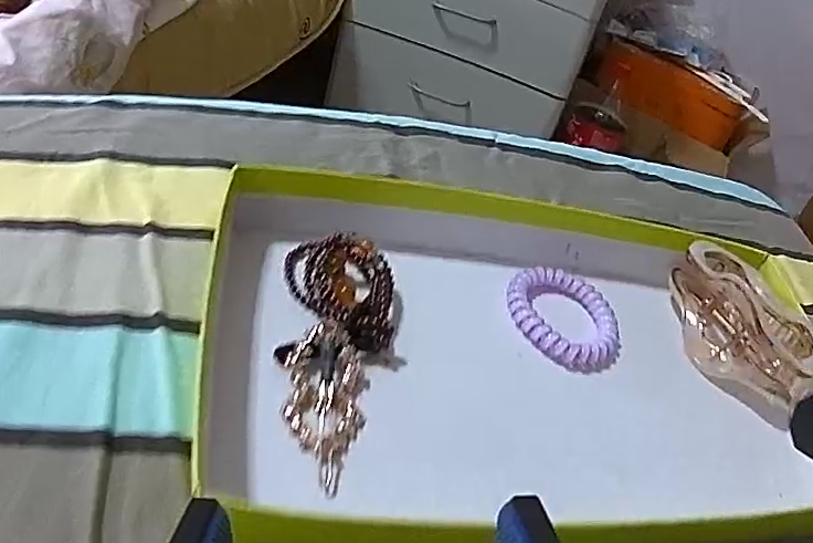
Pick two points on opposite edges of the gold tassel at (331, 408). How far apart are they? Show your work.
Physical size ≈ 2.6 cm
Endpoints: (283, 414), (358, 406)
Size in the image = √((358 − 283)² + (414 − 406)²) = 75 px
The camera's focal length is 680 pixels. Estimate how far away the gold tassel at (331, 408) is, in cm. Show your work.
Distance from the camera = focal length × physical size ÷ size in the image = 680 × 2.6 ÷ 75 = 23.6 cm
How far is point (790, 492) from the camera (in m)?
0.25
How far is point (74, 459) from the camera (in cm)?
20.0
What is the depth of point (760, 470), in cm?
25.6
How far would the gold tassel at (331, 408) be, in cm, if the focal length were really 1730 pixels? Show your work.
Distance from the camera = focal length × physical size ÷ size in the image = 1730 × 2.6 ÷ 75 = 60.0 cm
